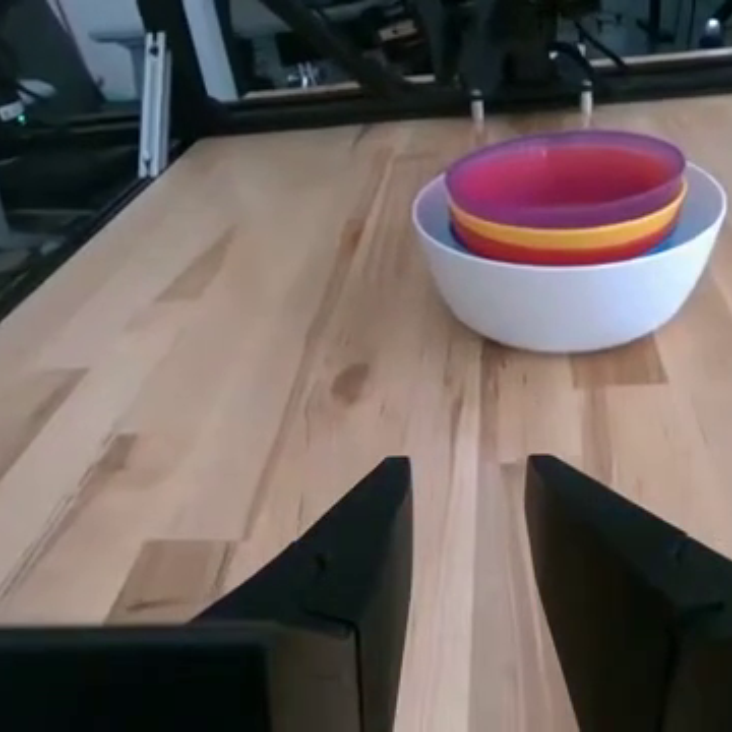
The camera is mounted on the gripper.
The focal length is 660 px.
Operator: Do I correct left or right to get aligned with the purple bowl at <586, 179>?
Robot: right
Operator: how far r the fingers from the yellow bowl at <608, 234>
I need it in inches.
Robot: 8.5 inches
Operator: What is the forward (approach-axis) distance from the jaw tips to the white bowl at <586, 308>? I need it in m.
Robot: 0.198 metres
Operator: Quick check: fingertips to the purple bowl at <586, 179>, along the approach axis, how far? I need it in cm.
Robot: 30.6 centimetres
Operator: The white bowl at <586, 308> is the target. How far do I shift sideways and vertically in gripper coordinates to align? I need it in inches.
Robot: right 2.8 inches and down 1.0 inches
